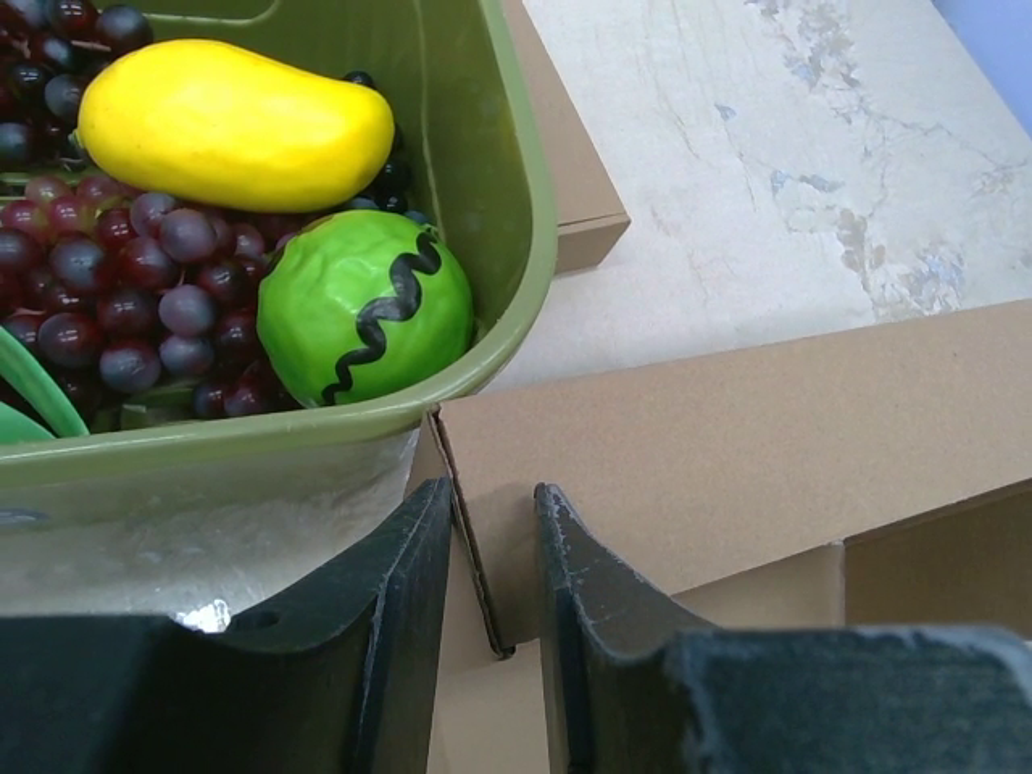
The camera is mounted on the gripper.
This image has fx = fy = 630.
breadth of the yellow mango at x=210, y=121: 6.2 centimeters
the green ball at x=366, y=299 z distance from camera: 20.9 centimeters
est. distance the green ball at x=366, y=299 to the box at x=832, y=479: 15.3 centimeters
